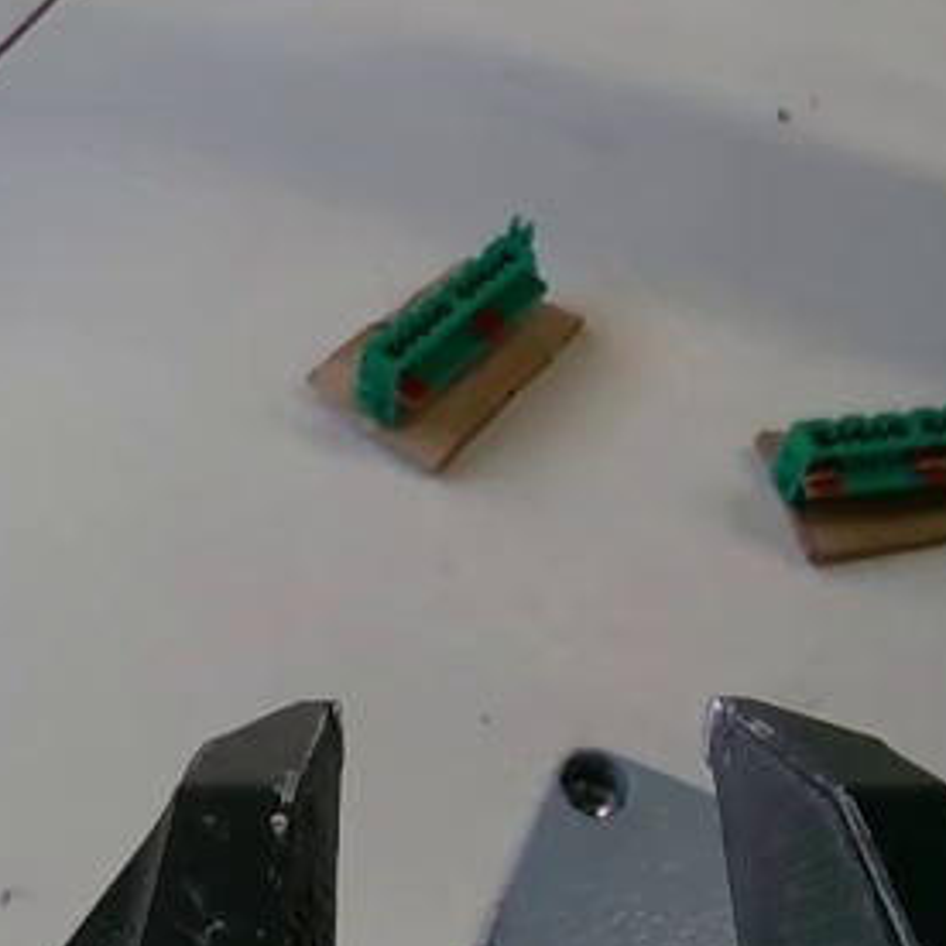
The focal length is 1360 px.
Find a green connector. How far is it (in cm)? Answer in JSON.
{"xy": [457, 320], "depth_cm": 23.5}
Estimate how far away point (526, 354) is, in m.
0.250
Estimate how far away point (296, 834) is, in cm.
7.6
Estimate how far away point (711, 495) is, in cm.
24.0
